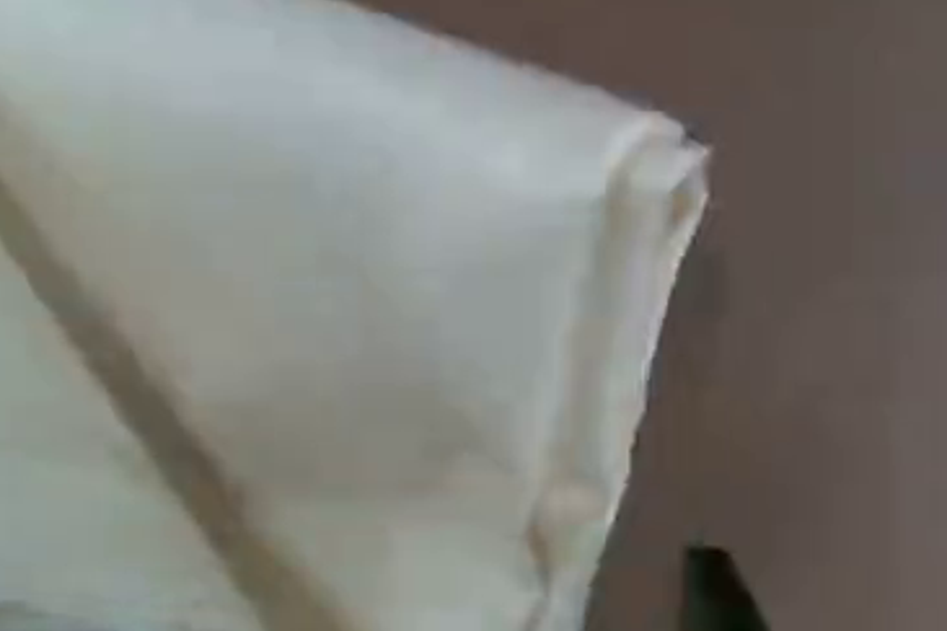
Q: distance from camera to the cloth located at x=156, y=319?
a) 68 millimeters
b) 316 millimeters
c) 147 millimeters
d) 32 millimeters
A: c)
Q: side-to-side offset of the cloth located at x=156, y=319 from fingertips
a) right 40 millimeters
b) left 40 millimeters
A: b)
Q: Per the end effector's camera, does it need to go up or down to point at the cloth located at x=156, y=319?
a) up
b) down
A: a)
